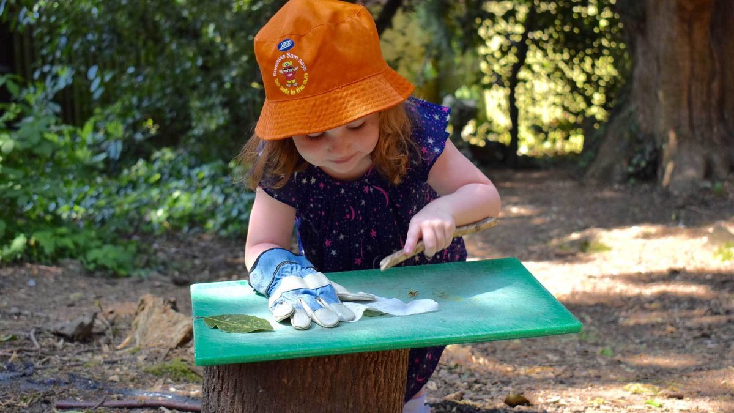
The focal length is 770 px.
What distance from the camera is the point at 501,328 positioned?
4.94 ft

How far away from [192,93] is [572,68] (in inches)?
157

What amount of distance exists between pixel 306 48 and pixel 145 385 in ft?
4.27

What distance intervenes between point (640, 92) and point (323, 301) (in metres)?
4.88

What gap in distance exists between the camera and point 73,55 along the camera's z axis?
5.90 metres

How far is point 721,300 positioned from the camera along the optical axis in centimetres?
350

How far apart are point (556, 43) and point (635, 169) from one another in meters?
2.12

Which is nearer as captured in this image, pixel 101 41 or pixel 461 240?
pixel 461 240

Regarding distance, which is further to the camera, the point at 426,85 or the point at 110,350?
the point at 426,85

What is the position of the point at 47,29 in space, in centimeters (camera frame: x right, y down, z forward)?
(-231, -128, 559)

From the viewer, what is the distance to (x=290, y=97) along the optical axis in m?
1.72

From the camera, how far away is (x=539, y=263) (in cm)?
441

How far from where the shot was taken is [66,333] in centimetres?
280

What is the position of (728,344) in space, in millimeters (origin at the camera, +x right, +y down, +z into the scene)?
(1398, 535, 2992)

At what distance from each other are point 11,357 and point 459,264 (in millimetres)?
1543

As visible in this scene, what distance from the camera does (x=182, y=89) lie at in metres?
5.60

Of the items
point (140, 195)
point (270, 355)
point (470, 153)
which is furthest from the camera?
point (470, 153)

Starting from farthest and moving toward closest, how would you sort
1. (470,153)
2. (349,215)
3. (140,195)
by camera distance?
1. (470,153)
2. (140,195)
3. (349,215)

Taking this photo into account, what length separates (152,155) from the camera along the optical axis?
242 inches

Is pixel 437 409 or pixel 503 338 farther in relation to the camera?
pixel 437 409

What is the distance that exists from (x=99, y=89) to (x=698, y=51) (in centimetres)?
436

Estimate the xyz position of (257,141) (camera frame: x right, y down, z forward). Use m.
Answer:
(-0.30, -0.18, 2.10)

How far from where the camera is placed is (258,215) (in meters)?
2.05
